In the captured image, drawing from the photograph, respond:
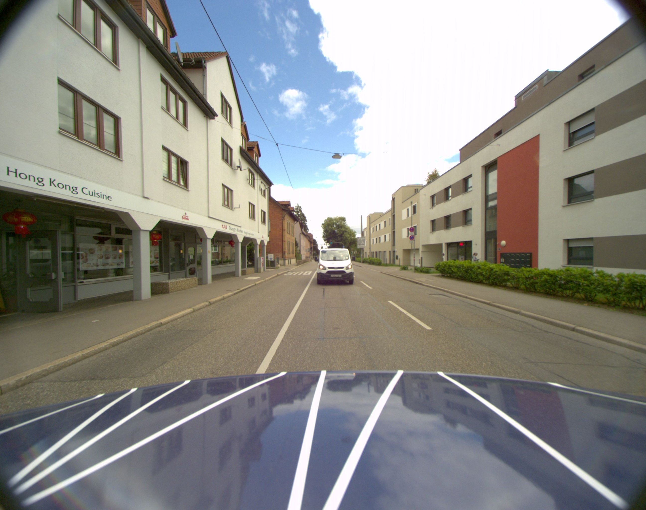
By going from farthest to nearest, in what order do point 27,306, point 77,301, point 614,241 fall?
point 614,241 → point 77,301 → point 27,306

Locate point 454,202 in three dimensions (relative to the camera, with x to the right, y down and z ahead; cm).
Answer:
(1208, -510, 2107)

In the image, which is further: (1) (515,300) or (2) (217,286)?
(2) (217,286)

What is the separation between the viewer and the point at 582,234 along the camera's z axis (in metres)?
10.6

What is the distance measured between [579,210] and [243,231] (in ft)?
62.9

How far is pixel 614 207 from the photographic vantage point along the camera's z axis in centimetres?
942

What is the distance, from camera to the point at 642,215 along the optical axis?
8.57 metres

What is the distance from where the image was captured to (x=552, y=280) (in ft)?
24.2

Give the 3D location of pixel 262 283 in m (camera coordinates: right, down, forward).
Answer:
(-3.80, 1.59, 13.96)

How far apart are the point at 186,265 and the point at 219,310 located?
8.39m

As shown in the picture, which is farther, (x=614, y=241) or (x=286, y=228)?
(x=286, y=228)

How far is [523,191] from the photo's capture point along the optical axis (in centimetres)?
1373

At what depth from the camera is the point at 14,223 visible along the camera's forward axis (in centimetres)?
562

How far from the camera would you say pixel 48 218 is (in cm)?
760

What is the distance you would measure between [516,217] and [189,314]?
60.0 feet

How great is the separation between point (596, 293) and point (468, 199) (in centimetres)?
1455

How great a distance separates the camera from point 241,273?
54.4ft

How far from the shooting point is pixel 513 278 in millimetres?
9028

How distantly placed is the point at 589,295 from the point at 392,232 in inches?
1375

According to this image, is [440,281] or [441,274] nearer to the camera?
[440,281]

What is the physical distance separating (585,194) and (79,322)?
20024mm

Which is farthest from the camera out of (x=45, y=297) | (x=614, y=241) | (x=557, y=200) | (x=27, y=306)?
(x=557, y=200)

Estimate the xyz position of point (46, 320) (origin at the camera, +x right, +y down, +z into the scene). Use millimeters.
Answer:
(-7509, 1690, 6126)
